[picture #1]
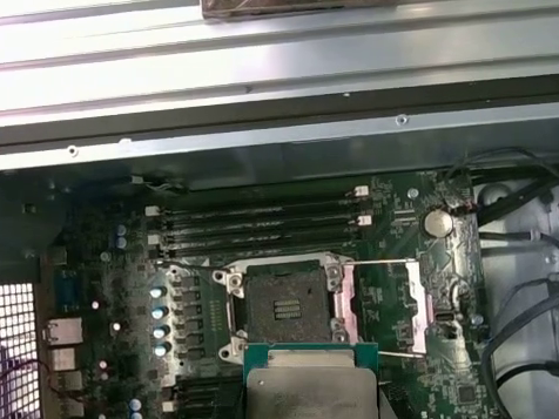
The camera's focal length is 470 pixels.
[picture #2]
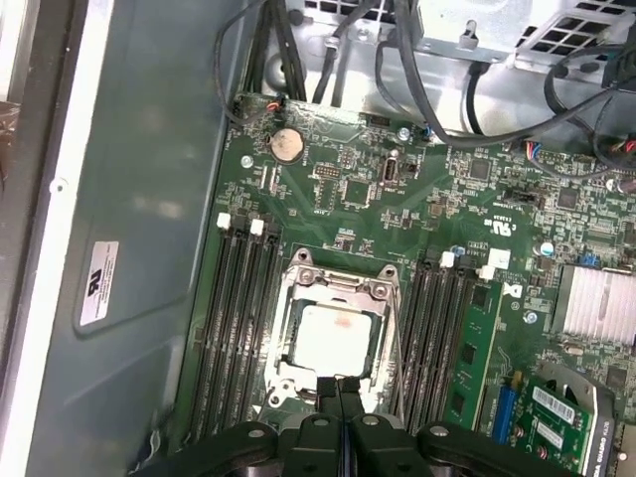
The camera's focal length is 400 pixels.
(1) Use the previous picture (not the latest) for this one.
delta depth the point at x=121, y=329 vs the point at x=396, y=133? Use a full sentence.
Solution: Along the optical axis, the point at x=121, y=329 is offset behind the point at x=396, y=133 by 13.7cm.
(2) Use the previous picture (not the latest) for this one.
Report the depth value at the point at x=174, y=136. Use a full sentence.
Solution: The distance from the camera to the point at x=174, y=136 comes out to 19.5cm.
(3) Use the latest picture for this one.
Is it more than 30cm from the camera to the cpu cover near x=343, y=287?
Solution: Nope.
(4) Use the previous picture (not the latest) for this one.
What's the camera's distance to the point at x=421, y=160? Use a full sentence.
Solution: The camera is separated from the point at x=421, y=160 by 31.0cm.
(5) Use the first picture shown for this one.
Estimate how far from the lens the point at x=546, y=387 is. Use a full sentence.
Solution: The z-distance from the camera to the point at x=546, y=387 is 33.4cm.
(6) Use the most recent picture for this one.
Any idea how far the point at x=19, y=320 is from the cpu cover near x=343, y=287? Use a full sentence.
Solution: In the real scene, the point at x=19, y=320 and the cpu cover near x=343, y=287 are separated by 17.1cm, point to point.
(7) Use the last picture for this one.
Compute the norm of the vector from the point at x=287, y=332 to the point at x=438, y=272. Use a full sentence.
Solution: The vector from the point at x=287, y=332 to the point at x=438, y=272 has a length of 10.1cm.
